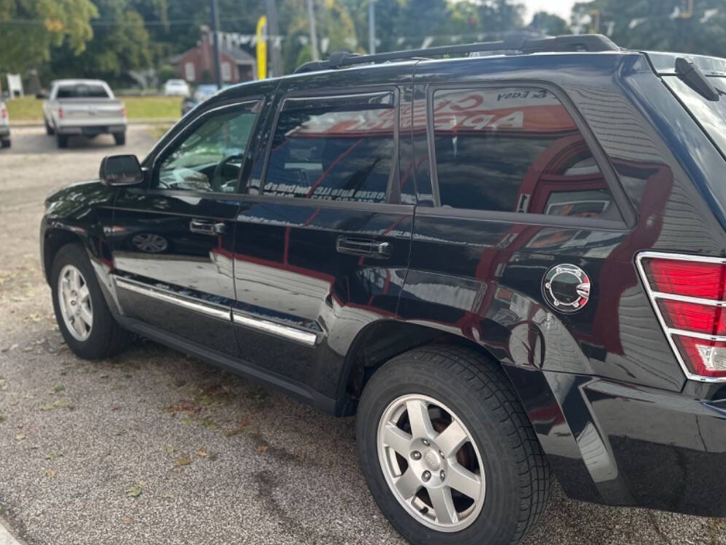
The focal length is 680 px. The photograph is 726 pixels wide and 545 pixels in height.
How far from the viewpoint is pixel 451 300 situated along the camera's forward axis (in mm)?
2395

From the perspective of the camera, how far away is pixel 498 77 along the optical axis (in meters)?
2.41

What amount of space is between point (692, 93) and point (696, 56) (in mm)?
293

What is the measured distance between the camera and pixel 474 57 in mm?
2596

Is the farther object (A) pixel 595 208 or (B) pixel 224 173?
(B) pixel 224 173

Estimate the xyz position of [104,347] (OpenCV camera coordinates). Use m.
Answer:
(-1.70, 0.49, 4.60)

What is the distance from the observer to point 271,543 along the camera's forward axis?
2.78 meters

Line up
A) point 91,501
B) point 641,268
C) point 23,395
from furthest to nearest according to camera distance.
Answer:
point 23,395 → point 91,501 → point 641,268

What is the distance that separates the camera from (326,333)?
2.91 m

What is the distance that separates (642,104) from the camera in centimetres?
208

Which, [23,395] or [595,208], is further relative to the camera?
[23,395]

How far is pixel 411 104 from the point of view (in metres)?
2.67

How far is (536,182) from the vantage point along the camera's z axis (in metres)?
2.28

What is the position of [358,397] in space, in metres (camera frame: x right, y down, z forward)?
(-0.02, 0.56, 3.06)

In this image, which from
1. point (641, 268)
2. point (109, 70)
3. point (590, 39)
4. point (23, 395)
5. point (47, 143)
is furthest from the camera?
point (109, 70)

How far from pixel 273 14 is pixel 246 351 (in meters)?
19.4

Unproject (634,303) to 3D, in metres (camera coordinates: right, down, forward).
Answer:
(0.81, 0.09, 2.00)

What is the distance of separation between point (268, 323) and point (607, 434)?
1.64 meters

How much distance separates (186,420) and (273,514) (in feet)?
3.63

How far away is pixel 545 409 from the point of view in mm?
2224

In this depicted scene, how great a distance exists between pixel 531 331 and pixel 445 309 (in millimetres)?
331

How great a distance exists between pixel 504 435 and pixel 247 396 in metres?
2.19

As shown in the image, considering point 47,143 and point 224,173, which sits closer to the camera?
point 224,173
